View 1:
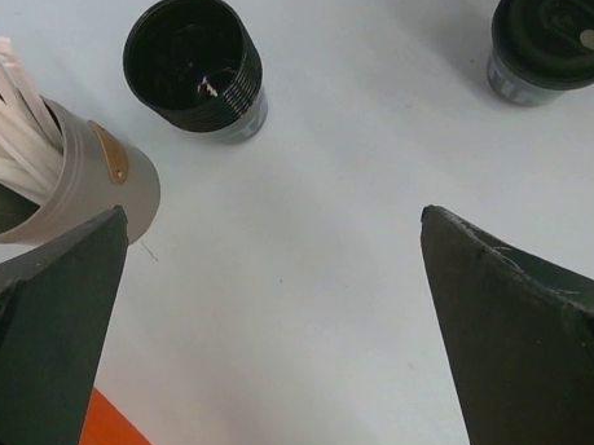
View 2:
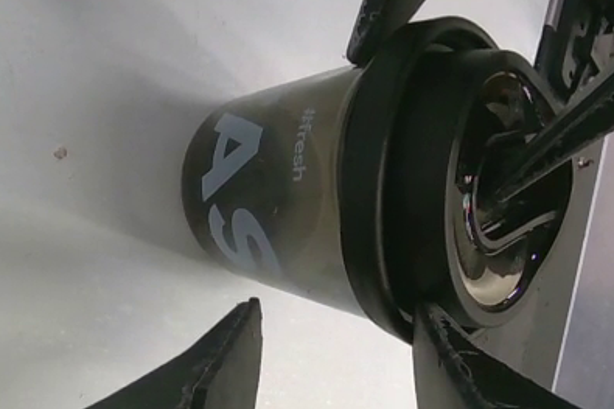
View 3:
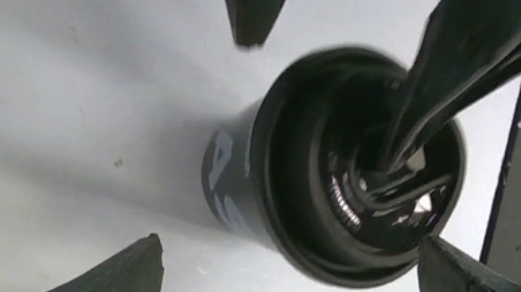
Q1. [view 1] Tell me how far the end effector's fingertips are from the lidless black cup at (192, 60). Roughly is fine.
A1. 29 cm.

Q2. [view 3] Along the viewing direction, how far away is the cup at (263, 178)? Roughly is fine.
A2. 17 cm.

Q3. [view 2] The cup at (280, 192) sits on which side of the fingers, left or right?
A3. Left.

